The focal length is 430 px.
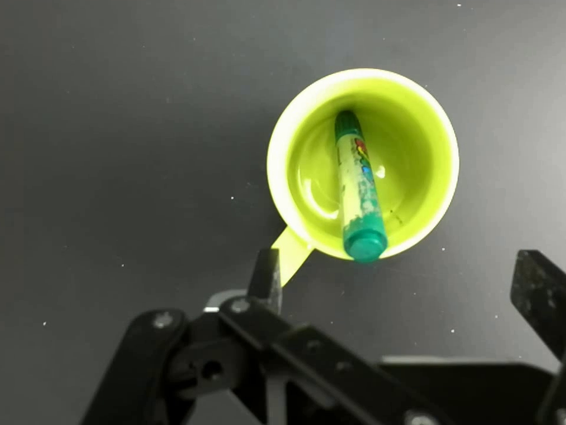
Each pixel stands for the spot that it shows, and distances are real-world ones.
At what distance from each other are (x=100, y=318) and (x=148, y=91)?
16.0 cm

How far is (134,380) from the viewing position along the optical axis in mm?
90

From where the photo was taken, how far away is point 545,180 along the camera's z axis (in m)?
0.274

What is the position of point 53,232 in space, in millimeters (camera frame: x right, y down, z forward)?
(-157, 14, 312)

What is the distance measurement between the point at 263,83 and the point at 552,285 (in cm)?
21.8

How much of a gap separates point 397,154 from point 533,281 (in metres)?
0.143

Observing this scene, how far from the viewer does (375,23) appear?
0.279 m

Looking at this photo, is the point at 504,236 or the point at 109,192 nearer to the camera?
the point at 504,236

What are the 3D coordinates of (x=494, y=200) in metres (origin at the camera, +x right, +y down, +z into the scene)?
(0.141, -0.008, 0.278)

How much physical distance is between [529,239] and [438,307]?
0.248ft

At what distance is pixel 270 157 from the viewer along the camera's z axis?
19.5cm

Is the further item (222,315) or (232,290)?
(232,290)

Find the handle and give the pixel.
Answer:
[294,251]

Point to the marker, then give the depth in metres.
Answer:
(358, 177), 0.207 metres

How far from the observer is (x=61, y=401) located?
0.321m

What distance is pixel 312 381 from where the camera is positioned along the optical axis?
82 mm

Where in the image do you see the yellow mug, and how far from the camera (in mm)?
[421, 153], 221 mm

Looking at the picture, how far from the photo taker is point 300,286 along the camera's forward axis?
0.969 ft

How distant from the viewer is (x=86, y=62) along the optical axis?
0.990ft

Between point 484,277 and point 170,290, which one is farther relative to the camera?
point 170,290
